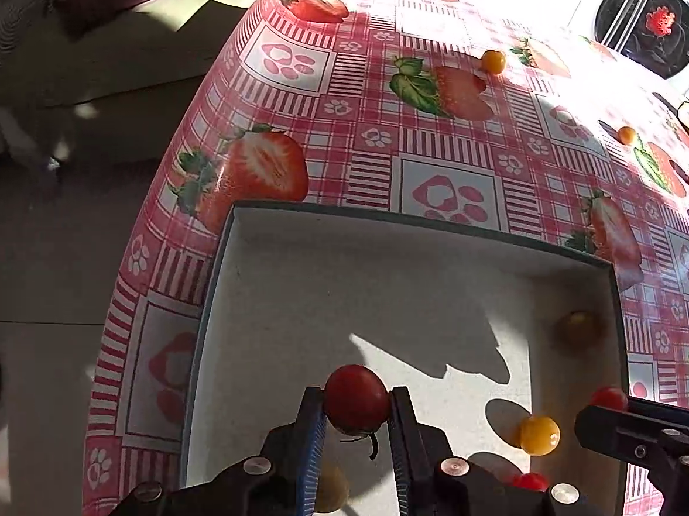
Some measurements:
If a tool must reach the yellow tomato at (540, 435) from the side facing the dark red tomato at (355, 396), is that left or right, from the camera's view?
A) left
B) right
A
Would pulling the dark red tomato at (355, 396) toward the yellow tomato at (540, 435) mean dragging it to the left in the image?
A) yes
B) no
B
